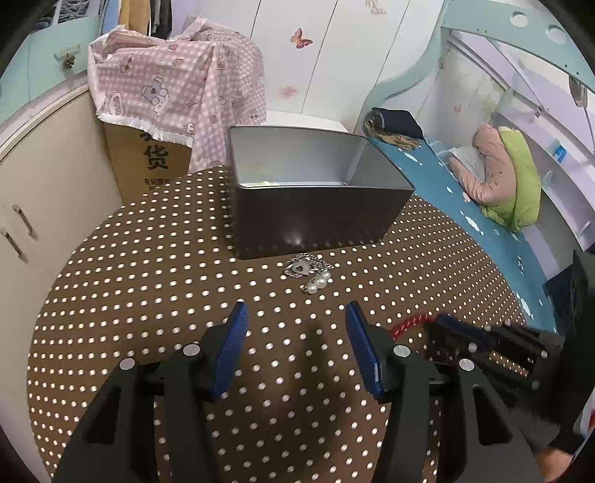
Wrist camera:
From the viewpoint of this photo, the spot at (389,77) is 42.0 inches away.
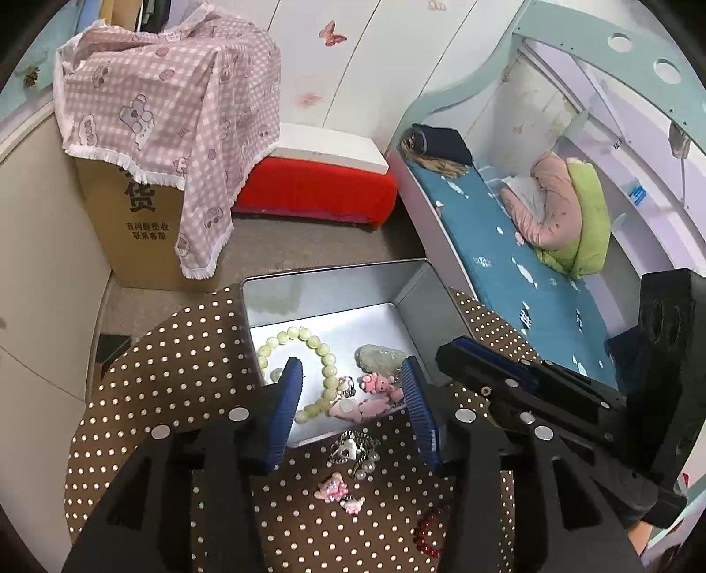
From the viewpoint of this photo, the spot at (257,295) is 6.3 inches away.
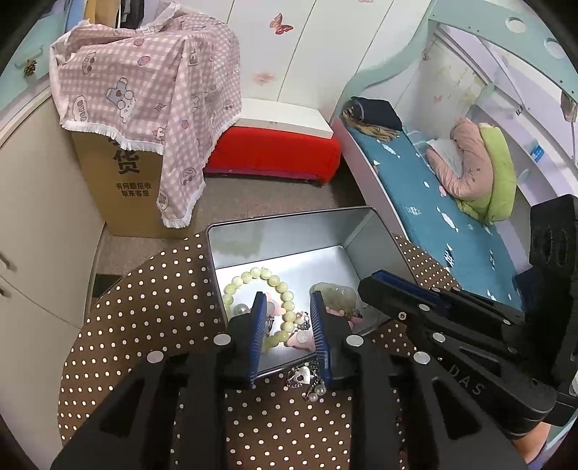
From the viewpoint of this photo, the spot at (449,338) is 3.0 inches away.
